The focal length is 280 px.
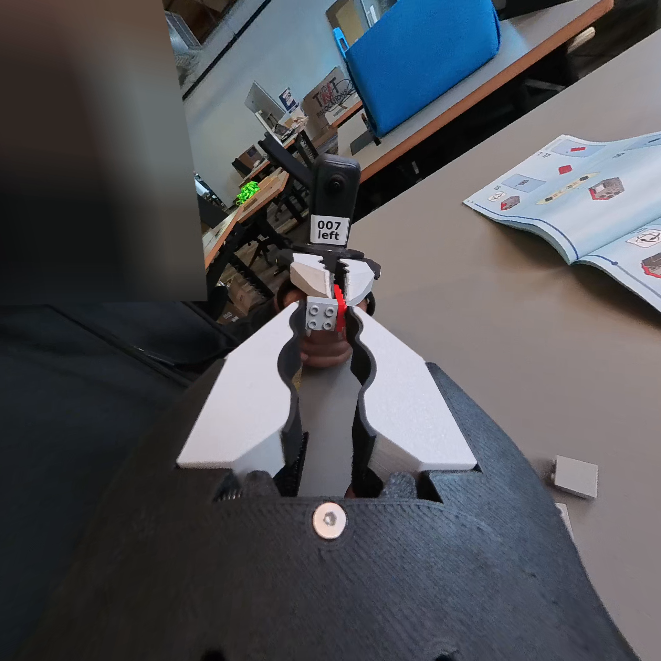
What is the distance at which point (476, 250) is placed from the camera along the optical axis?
1.001ft

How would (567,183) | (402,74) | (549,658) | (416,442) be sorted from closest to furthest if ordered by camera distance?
1. (549,658)
2. (416,442)
3. (567,183)
4. (402,74)

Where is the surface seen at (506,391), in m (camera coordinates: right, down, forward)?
(0.125, 0.044, 0.198)

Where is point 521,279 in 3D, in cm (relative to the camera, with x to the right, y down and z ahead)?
(17.1, -4.6, 24.9)

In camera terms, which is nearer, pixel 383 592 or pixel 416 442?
pixel 383 592

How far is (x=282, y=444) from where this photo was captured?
0.229ft

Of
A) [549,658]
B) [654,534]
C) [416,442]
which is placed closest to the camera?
[549,658]

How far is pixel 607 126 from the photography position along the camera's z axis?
306 millimetres

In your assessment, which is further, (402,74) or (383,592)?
(402,74)

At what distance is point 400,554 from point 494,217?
360 millimetres

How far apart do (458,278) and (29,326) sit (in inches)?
14.42

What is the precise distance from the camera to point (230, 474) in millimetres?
62

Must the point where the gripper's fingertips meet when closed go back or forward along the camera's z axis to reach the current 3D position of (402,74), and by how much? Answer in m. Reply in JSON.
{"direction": "forward", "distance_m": 0.714}

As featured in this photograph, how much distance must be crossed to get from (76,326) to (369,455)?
261 millimetres

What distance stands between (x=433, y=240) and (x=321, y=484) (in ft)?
1.02

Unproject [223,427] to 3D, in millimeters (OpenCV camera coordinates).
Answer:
(-27, 25, 71)

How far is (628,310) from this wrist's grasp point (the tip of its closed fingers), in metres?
0.20

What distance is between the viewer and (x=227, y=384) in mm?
84

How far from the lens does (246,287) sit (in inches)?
131.22

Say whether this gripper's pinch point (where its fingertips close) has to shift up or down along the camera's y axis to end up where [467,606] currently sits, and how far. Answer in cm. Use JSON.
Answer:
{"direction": "down", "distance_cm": 5.6}

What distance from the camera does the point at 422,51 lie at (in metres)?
0.83

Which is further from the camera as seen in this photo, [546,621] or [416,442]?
[416,442]

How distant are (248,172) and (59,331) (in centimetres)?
470.9

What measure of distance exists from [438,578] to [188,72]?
23.162 feet

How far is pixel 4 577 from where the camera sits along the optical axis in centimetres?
12.6

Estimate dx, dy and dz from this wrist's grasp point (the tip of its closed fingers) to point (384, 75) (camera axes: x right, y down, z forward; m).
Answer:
(0.169, -0.786, 0.717)

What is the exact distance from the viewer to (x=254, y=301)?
9.673 ft
